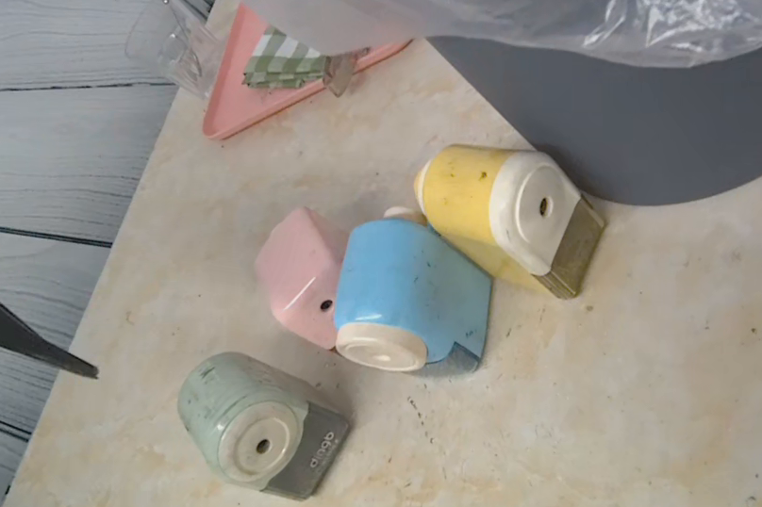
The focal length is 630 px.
[INFO] the pencil sharpener @ <266, 432> longest dimension: 10 cm.
[INFO] the pink sharpener @ <304, 252> depth value: 37 cm.
